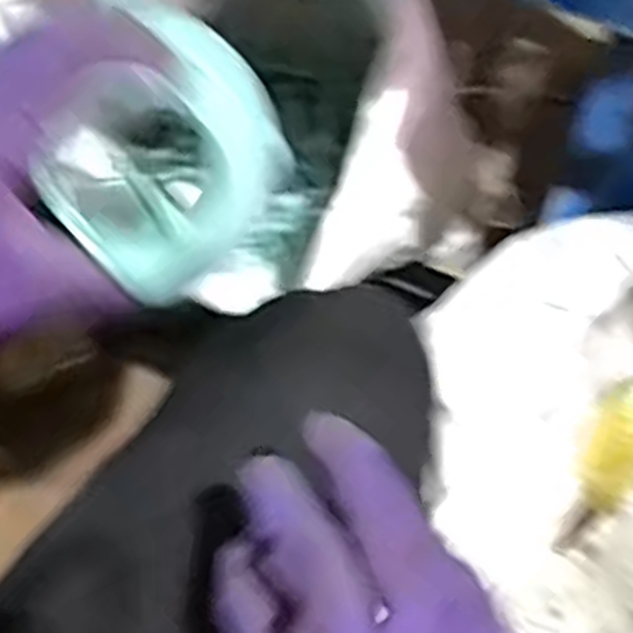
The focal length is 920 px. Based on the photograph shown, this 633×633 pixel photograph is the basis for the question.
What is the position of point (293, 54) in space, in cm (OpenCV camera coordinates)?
(-2.8, -30.4, 107.4)

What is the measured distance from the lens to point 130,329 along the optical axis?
920 millimetres

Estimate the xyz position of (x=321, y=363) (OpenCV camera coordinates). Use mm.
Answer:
(2, 21, 412)

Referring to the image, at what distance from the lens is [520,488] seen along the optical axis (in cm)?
71.0

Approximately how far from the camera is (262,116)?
17.85 inches

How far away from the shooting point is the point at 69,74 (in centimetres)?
34.6

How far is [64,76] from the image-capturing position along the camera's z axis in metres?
0.345

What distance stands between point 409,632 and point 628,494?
440mm

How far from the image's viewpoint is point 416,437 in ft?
1.483

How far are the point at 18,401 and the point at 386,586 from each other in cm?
69.4

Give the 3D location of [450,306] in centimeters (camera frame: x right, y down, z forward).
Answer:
(9.3, -0.7, 64.2)

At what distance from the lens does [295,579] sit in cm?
30.1

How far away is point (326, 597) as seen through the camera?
29.6 centimetres

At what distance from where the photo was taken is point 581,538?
2.264 ft
